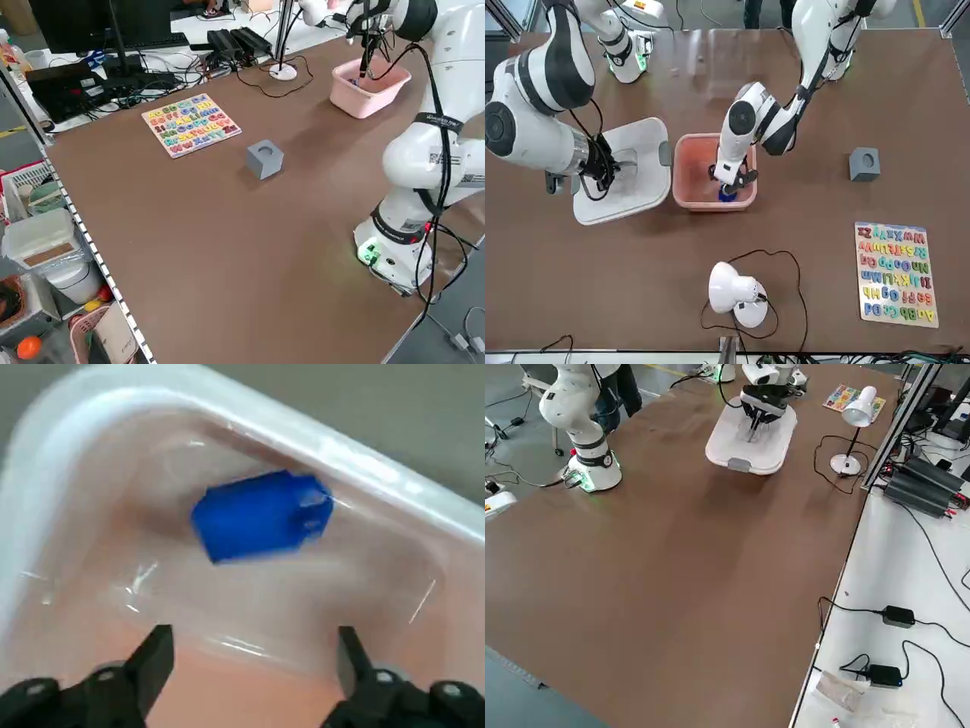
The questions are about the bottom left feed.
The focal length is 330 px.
Okay, and how long is the blue toy at (x=263, y=517) (centimetres)? 11.1cm
What gripper opening do I need for the blue toy at (x=263, y=517) (centimetres)? 6.1cm
How far back from the lens is the blue toy at (x=263, y=517) (centimetres)? 24.6cm
